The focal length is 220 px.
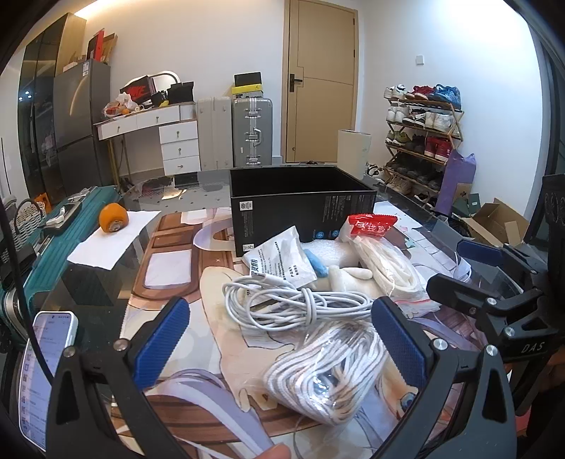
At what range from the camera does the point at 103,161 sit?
146.5 centimetres

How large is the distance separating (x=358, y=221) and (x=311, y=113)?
240.3cm

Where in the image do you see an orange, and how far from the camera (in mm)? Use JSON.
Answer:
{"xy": [112, 218], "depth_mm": 276}

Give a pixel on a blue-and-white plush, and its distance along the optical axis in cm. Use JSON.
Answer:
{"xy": [335, 268], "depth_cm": 19.3}

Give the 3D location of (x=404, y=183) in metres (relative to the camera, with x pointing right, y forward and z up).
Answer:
(1.079, 1.642, 0.449)

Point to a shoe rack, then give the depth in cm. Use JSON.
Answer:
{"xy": [424, 138], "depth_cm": 131.6}

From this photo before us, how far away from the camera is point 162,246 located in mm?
261

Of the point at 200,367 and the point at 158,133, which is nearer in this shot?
the point at 200,367

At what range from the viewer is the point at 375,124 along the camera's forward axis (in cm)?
205.3

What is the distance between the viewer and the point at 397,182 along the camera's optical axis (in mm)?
1726

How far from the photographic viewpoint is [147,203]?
0.397 meters

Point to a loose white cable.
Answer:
(293, 304)

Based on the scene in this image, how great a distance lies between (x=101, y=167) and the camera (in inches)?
56.80

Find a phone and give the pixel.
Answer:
(37, 393)

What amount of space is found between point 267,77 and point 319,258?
7.712ft

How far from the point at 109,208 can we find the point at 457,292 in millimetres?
444

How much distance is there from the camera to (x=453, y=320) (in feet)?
0.526

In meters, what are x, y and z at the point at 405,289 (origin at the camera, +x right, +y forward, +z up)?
(0.110, 0.167, -0.049)

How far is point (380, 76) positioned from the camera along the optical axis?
171.3 cm

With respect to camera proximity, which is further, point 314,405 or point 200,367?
point 200,367

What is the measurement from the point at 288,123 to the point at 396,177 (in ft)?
4.242
